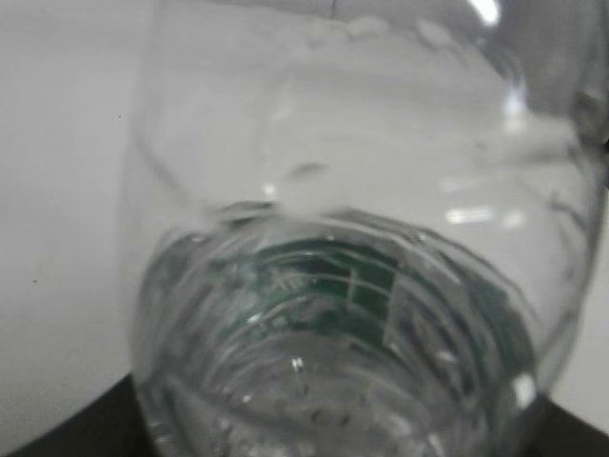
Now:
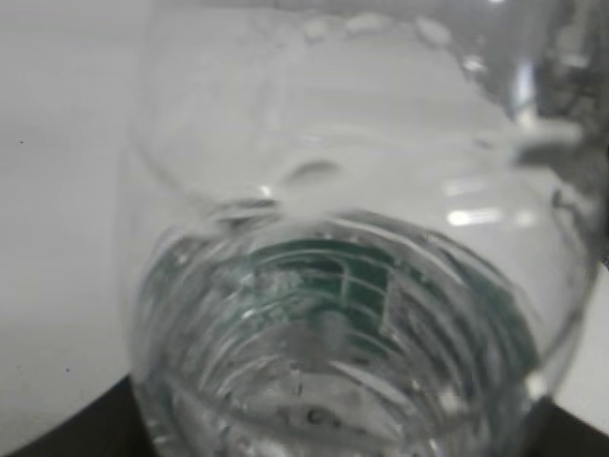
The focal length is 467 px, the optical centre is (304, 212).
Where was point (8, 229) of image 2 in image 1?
[112, 189]
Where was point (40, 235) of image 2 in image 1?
[139, 197]
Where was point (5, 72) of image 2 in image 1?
[96, 57]
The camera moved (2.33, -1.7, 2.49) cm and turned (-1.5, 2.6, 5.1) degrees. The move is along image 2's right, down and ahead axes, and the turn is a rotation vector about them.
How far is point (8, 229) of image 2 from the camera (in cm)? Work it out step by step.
In image 1: (112, 189)
Lens distortion: small
Without the rotation = (112, 189) rotated by (1.5, -2.6, -5.1) degrees = (85, 195)
Shift in x = 85 - 8 = 77 px
Pixels from centre = 85 - 304 = -219 px
Depth = (focal length · move right - pixels from centre · move ahead) / shift = (467 · 2.33 - (-219) · 2.49) / 77 = (1088.11 - (-545.31)) / 77 = 1633.42 / 77 = 21.2 cm
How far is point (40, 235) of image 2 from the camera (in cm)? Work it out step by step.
In image 1: (139, 197)
Lens distortion: small
Without the rotation = (139, 197) rotated by (1.5, -2.6, -5.1) degrees = (113, 200)
Shift in x = 113 - 40 = 73 px
Pixels from centre = 113 - 304 = -191 px
Depth = (focal length · move right - pixels from centre · move ahead) / shift = (467 · 2.33 - (-191) · 2.49) / 73 = (1088.11 - (-475.59)) / 73 = 1563.7 / 73 = 21.4 cm
